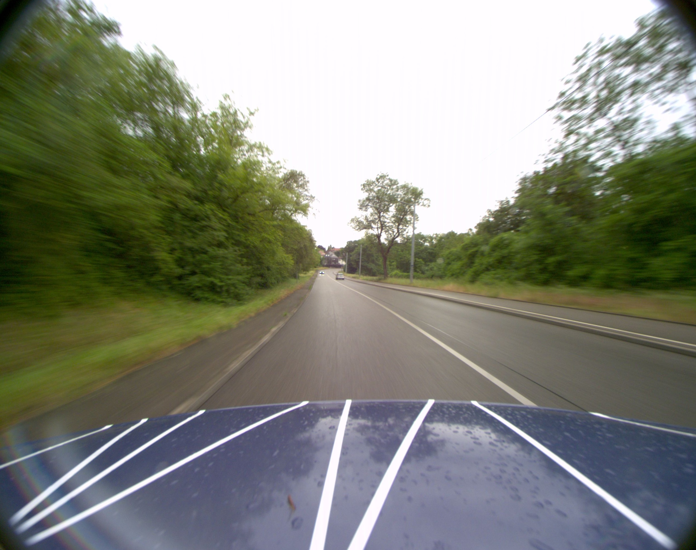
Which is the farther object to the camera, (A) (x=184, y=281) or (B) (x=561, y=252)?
(B) (x=561, y=252)

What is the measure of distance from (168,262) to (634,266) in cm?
1820

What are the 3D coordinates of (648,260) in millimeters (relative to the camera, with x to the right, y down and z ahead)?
(12039, -703, 9825)

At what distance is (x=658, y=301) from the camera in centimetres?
766

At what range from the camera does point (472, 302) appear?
11.4 m

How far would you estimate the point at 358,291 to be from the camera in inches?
823

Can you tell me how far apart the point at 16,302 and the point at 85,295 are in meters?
1.69

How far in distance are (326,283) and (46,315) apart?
1235 inches

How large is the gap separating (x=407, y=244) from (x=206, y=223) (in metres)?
29.1

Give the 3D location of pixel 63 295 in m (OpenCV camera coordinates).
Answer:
(-6.25, 0.38, 5.34)

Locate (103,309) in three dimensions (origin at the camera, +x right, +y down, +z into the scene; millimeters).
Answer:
(-6625, 847, 6586)

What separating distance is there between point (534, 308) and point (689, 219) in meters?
6.23

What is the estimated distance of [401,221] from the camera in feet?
120

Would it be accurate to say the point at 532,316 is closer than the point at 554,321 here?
No

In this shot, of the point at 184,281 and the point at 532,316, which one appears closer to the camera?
the point at 532,316

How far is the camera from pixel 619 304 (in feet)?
27.7

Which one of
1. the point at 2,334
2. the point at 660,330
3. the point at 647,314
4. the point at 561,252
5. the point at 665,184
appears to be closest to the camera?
the point at 2,334

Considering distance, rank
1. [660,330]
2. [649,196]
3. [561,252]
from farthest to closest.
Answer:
[561,252], [649,196], [660,330]

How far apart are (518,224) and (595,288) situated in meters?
12.1

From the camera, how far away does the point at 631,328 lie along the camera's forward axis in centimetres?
623

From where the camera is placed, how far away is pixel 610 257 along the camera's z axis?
37.9 feet

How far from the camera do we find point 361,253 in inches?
2499

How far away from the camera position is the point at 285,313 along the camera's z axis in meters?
10.1
